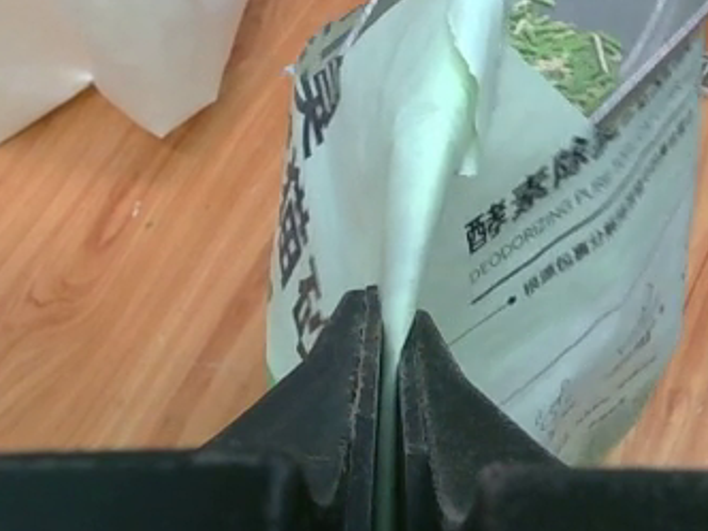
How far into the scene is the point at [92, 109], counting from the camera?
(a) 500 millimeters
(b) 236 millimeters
(a) 500 millimeters
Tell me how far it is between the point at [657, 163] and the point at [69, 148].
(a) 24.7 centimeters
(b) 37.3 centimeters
(b) 37.3 centimeters
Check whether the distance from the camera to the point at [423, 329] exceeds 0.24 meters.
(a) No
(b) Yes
(a) No
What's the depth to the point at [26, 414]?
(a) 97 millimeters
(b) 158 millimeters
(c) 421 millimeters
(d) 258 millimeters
(c) 421 millimeters
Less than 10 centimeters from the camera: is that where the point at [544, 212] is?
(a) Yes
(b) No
(b) No
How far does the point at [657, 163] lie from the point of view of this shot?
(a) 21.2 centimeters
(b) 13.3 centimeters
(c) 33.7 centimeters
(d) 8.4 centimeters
(a) 21.2 centimeters
